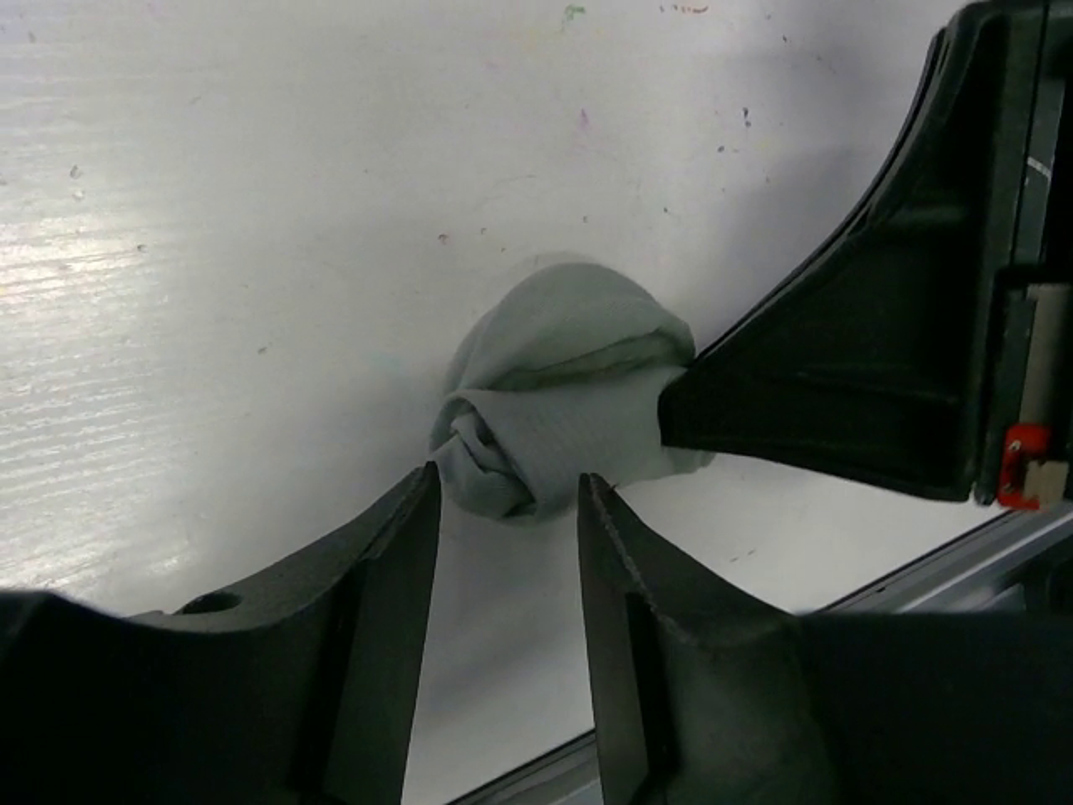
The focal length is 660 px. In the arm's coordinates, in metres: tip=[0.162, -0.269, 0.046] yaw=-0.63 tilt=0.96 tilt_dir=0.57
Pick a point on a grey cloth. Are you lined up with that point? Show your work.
Grey cloth: at (557, 378)
Going straight down, the gripper lands at: (480, 476)
Error right in the image: about 0.025 m
Error up in the image: about 0.025 m
Image right, in the arm's axes = (cos(yaw), sin(yaw)) = (cos(-0.63), sin(-0.63)) = (0.808, -0.589)
Image up, in the arm's axes = (-sin(yaw), cos(yaw)) = (0.589, 0.808)
Move = error right * image right + error up * image up = 0.025 * (0.808, -0.589) + 0.025 * (0.589, 0.808) = (0.035, 0.005) m
New position = tip + move = (0.162, -0.269) + (0.035, 0.005) = (0.197, -0.264) m
Length of the move = sqrt(0.035^2 + 0.005^2) = 0.035 m
Lined up (within 0.02 m)? 0.035 >= 0.02, so no
